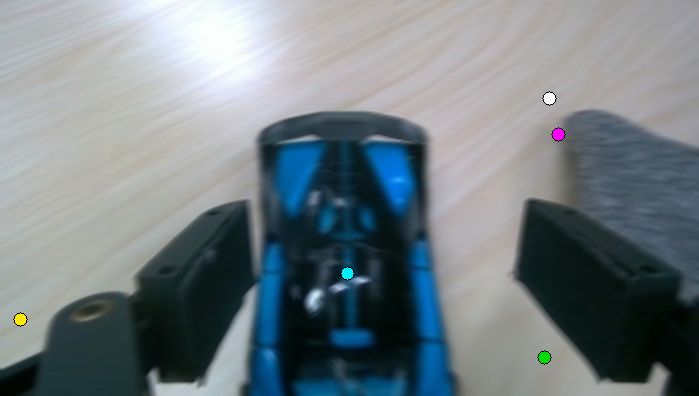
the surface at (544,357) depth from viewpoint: 13.7 cm
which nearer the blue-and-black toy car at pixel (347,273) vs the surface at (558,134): the blue-and-black toy car at pixel (347,273)
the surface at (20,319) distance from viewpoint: 13.5 cm
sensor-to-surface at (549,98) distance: 20.8 cm
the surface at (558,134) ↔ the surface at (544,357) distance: 11.8 cm
